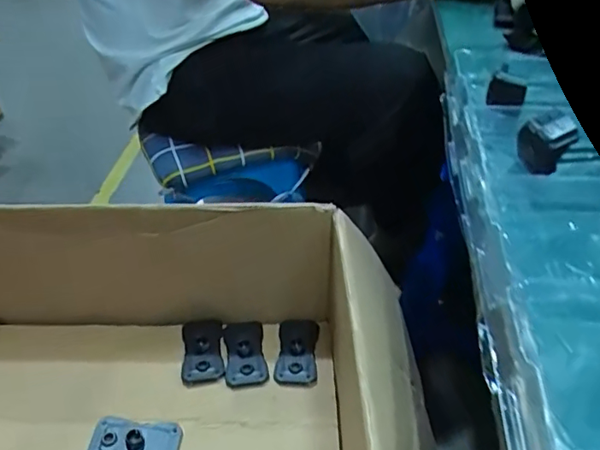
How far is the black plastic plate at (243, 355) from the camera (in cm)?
77.6
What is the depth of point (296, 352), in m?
0.768
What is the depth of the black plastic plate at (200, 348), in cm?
77.9
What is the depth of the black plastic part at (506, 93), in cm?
46.7
